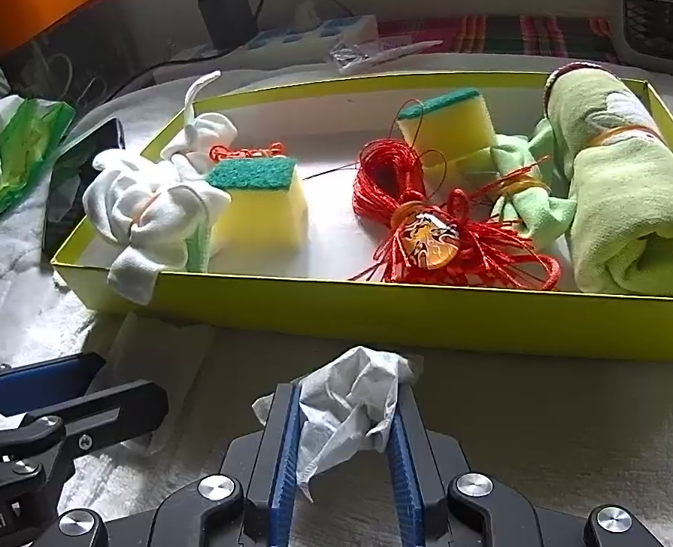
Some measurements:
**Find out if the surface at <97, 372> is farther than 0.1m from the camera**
yes

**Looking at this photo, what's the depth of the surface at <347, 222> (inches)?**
8.1in

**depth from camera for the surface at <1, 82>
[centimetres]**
39.0cm

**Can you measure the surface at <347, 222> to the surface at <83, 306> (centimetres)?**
14.7cm

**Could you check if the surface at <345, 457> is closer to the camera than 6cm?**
no

